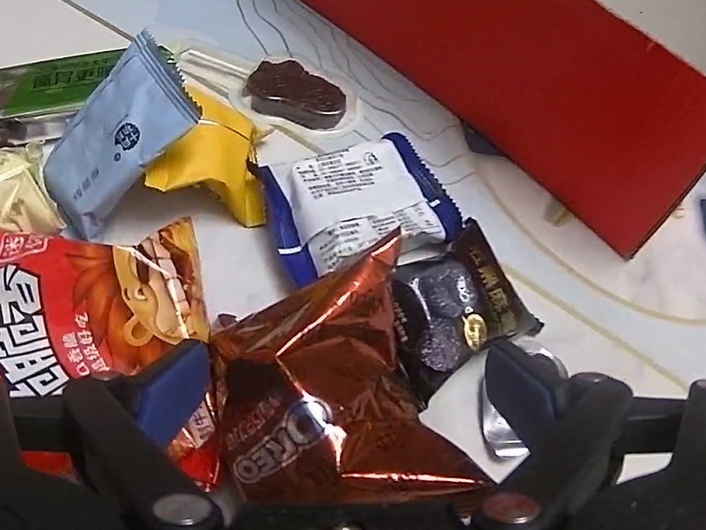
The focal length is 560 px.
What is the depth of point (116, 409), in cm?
7.9
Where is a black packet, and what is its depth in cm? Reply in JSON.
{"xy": [454, 301], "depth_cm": 19.7}
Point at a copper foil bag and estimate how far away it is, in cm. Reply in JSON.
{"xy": [317, 409], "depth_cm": 13.3}
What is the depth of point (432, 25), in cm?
27.3
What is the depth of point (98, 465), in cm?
6.7
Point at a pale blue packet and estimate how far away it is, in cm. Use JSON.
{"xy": [142, 108], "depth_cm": 20.9}
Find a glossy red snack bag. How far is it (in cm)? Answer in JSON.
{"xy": [30, 311], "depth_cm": 16.1}
